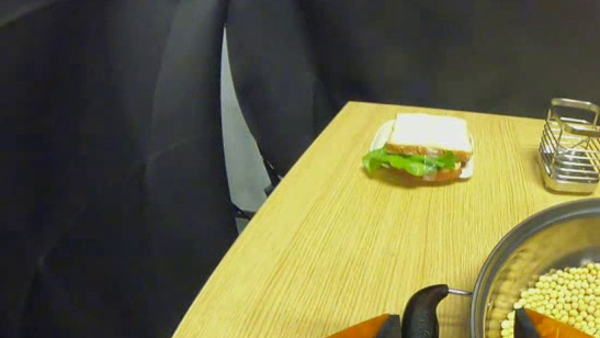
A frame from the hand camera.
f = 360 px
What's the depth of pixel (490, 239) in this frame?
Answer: 31.3 cm
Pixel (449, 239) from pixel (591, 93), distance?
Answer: 53.0 cm
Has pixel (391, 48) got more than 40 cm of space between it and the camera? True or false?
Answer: true
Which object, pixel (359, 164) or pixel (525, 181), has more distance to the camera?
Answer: pixel (359, 164)
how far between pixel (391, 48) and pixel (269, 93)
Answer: 28.7 cm
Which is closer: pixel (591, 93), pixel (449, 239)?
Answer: pixel (449, 239)
